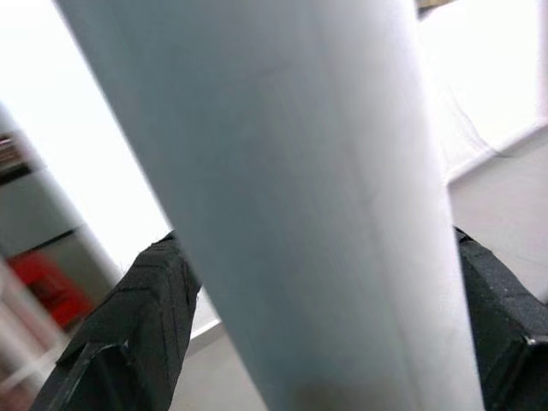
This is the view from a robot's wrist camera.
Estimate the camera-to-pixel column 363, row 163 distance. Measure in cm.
5.2
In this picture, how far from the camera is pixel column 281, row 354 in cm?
6.2
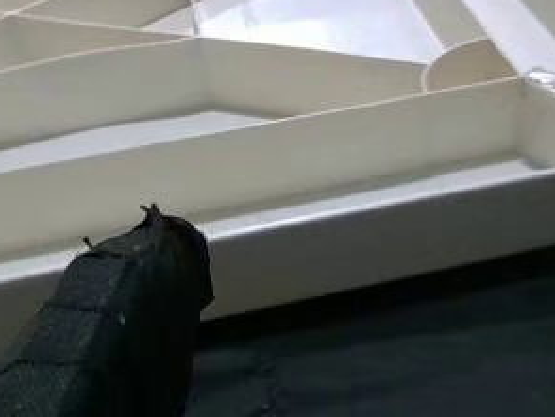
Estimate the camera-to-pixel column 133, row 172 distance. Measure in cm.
23.9
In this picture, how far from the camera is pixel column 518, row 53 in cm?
30.2
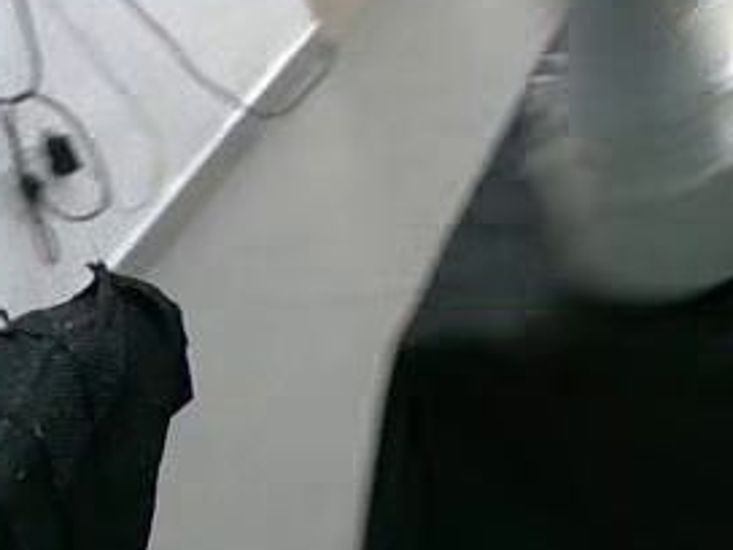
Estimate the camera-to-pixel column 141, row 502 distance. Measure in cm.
9.5
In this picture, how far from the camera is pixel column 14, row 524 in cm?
7.2
